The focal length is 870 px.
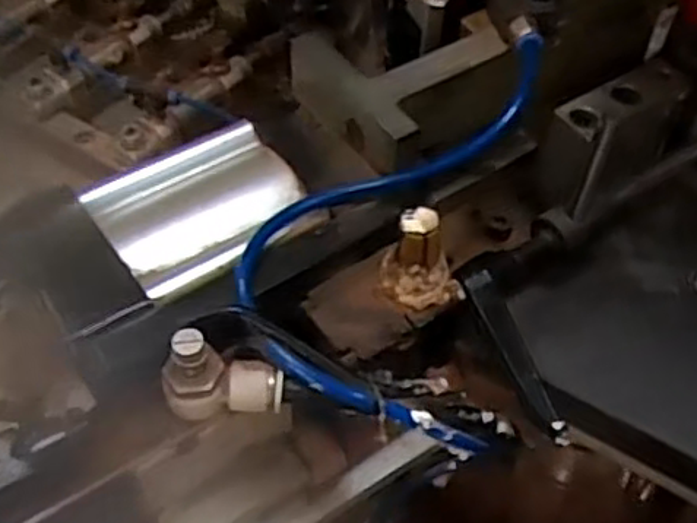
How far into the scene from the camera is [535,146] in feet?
1.48

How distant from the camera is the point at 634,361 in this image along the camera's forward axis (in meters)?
0.40

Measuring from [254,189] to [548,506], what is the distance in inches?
12.59

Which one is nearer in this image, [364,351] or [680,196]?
[364,351]

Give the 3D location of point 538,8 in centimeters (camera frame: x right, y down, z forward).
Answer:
(8.2, -11.0, 37.6)

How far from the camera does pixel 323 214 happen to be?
352 mm

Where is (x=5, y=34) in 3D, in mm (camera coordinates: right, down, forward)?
(-218, -144, 561)

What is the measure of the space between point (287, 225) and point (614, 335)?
0.17m

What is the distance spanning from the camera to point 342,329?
337 millimetres

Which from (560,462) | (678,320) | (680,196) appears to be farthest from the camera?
(560,462)

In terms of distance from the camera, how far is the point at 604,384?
39.1 cm

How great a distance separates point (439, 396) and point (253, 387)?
7.1 cm

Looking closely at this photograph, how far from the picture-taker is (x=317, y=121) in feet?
1.25

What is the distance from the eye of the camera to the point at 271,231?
1.117 ft

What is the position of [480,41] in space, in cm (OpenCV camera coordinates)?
(5.7, -9.6, 37.7)

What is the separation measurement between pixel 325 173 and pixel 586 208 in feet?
0.40

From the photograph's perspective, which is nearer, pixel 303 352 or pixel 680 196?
pixel 303 352

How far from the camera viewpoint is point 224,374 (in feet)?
1.03

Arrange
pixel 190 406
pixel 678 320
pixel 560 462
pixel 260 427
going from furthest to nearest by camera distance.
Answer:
pixel 560 462
pixel 678 320
pixel 260 427
pixel 190 406

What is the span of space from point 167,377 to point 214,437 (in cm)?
3.5

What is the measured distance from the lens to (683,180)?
0.46 m

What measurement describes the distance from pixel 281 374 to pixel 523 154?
0.20 meters

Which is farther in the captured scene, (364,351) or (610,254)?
(610,254)
